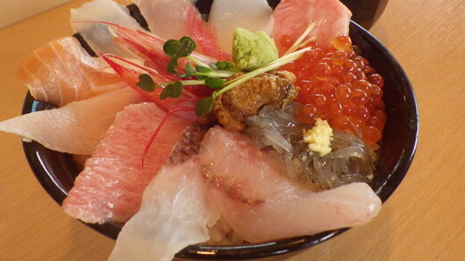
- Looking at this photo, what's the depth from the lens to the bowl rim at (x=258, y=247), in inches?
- About 9.8 in.
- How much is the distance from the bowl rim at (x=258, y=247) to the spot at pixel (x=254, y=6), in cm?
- About 16.1 cm apart.
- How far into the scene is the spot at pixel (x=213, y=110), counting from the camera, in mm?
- Maybe 303 mm.
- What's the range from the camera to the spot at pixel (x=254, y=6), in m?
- Its depth is about 0.367 m.
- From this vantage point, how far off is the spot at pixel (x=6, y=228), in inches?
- It's roughly 13.4 in from the lens.
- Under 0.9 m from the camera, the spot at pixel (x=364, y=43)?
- Yep.
